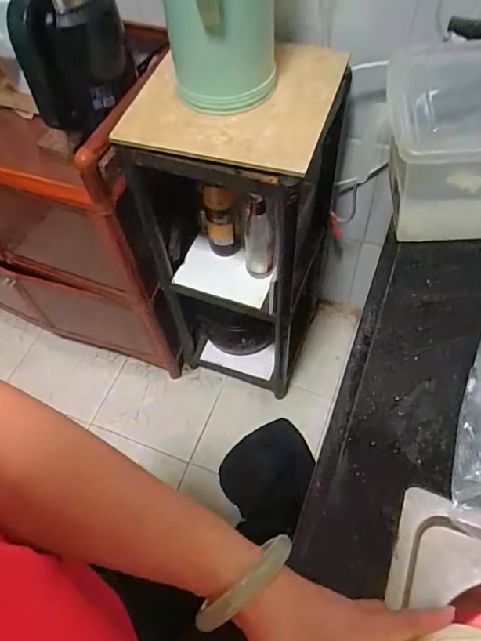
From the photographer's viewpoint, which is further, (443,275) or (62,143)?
(62,143)

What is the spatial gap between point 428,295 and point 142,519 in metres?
0.399

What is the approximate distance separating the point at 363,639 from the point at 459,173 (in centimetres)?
49.6

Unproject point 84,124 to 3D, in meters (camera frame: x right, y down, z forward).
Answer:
(-0.267, -0.335, 0.820)

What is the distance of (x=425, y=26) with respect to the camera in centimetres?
80.9

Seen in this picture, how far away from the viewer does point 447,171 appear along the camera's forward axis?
1.865 feet

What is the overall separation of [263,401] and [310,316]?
27.2cm

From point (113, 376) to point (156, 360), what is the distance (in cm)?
13.7

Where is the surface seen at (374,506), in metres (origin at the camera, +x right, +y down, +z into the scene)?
(0.120, 0.167, 0.432)

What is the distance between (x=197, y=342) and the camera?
1242mm

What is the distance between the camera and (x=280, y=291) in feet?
3.002

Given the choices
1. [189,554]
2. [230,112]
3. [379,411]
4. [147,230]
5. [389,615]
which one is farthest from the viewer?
[147,230]

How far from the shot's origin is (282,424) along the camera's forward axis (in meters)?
1.272

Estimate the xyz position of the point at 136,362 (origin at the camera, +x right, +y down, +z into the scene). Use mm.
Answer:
(-298, 120, 1379)

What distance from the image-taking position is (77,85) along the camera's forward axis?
0.755 meters

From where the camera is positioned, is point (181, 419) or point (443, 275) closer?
point (443, 275)

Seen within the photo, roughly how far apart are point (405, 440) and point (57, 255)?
0.840 meters

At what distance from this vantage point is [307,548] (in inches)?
16.43

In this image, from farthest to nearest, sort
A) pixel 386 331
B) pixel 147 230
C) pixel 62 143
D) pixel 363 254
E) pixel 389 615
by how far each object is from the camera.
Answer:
pixel 363 254 → pixel 147 230 → pixel 62 143 → pixel 386 331 → pixel 389 615

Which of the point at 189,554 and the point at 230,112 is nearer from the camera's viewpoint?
the point at 189,554

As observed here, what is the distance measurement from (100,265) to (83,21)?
45.4 cm

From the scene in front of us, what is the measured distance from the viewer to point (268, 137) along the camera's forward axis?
689 millimetres

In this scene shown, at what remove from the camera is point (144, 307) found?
3.583ft
